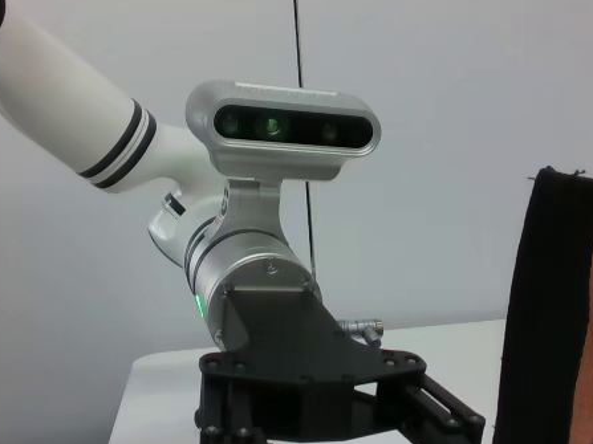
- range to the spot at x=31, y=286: 82.7 centimetres.
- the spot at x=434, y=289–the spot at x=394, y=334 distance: 7.6 centimetres.
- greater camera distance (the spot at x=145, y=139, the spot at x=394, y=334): The spot at x=394, y=334.
